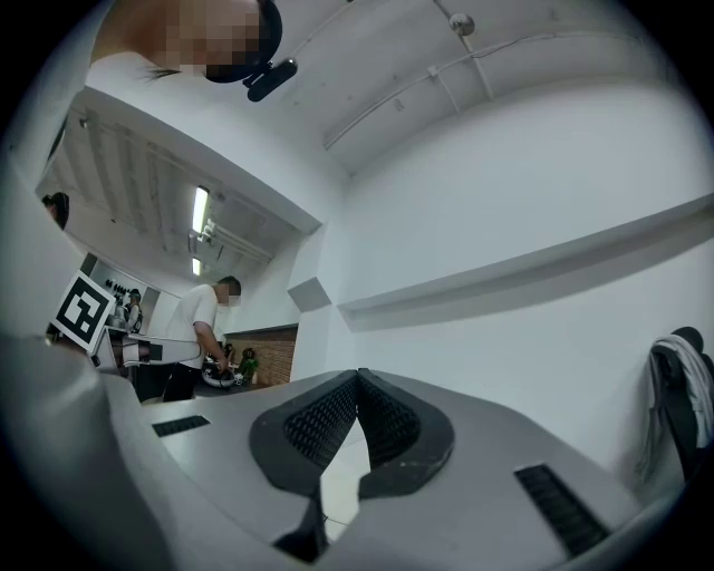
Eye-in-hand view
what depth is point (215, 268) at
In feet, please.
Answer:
12.6
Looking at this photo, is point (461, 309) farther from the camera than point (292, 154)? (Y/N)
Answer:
N
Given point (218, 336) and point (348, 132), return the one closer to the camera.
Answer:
point (348, 132)
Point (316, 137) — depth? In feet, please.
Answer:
4.8
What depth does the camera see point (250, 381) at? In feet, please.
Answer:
5.0
